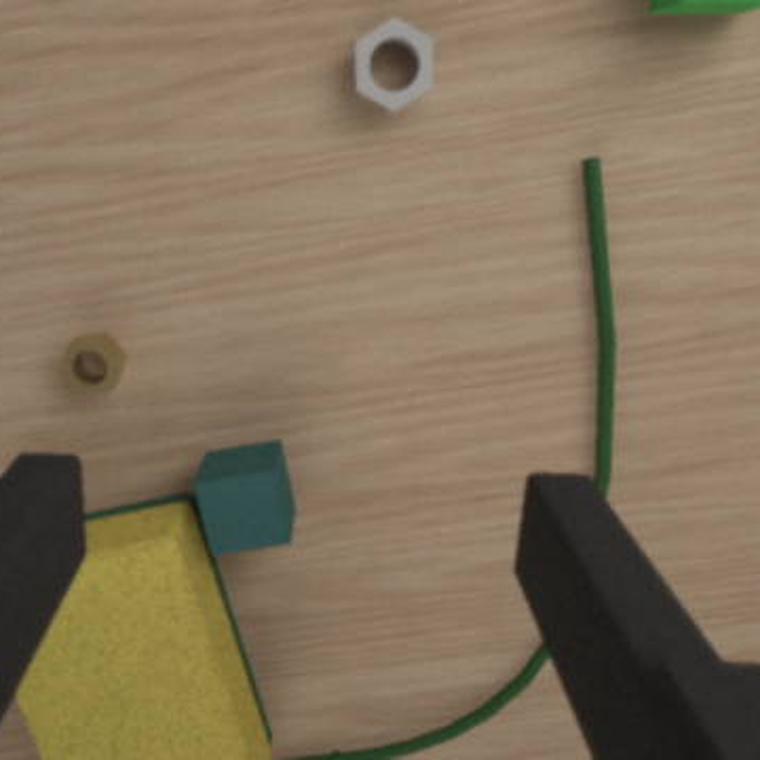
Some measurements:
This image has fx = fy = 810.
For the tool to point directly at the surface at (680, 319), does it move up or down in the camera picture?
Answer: up
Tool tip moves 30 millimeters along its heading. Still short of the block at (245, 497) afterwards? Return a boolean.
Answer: true
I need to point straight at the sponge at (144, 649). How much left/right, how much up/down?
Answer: left 47 millimeters, down 75 millimeters
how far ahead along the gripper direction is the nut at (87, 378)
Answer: approximately 88 millimeters
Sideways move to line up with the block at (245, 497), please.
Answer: left 17 millimeters
